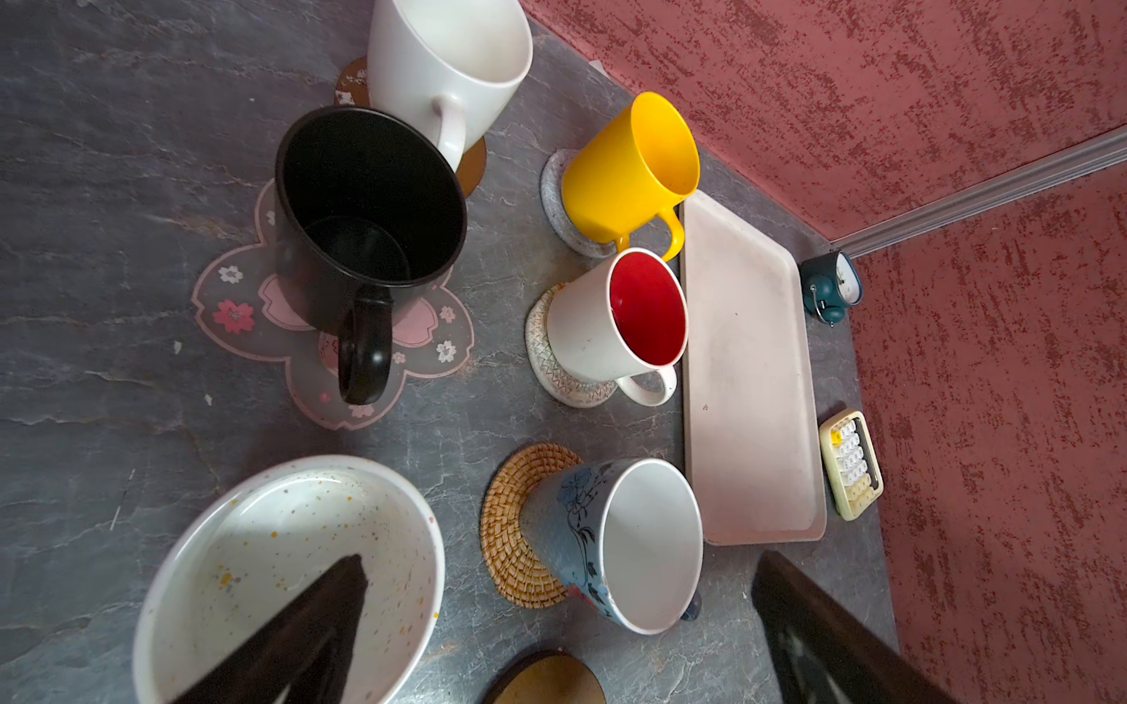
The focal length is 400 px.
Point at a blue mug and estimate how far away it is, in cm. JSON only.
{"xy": [631, 555], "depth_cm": 26.6}
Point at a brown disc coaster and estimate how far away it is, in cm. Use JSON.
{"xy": [354, 77], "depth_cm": 27.5}
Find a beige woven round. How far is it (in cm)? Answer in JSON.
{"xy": [526, 582], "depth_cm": 28.1}
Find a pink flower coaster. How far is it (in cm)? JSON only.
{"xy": [244, 314], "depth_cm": 22.1}
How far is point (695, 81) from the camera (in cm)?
49.2
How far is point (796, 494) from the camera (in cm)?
50.6
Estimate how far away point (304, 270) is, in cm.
17.7
